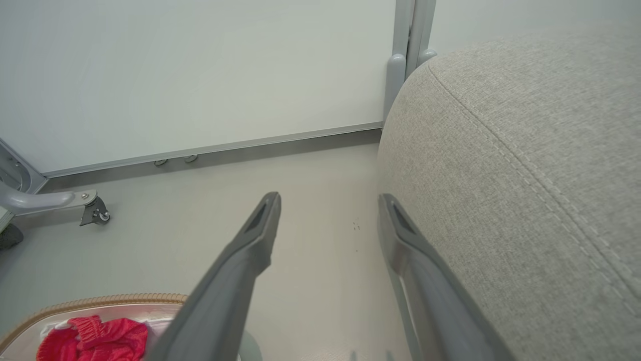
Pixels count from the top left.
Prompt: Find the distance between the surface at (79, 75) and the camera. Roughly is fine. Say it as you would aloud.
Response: forty-nine centimetres

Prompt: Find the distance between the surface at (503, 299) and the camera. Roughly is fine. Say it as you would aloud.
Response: fourteen centimetres

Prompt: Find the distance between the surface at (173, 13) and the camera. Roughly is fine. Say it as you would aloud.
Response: forty-three centimetres

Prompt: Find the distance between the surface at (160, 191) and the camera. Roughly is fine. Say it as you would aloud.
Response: sixty-six centimetres

